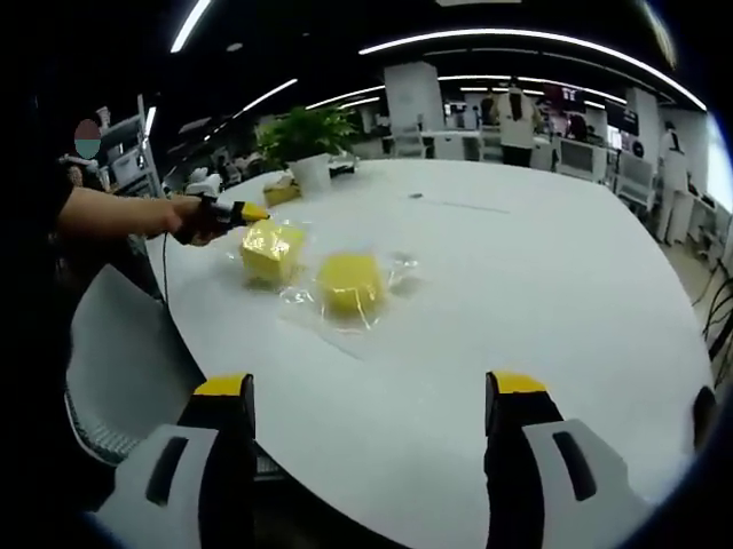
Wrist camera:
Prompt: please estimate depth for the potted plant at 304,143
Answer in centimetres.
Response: 73.7 cm

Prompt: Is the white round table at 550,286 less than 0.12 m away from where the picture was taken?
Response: nope

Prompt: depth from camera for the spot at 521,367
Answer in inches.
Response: 7.1 in

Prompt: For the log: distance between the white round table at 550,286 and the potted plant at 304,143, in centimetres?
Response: 81.3 cm

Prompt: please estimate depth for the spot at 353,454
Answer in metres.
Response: 0.148 m

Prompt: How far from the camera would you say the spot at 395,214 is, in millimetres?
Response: 518 mm

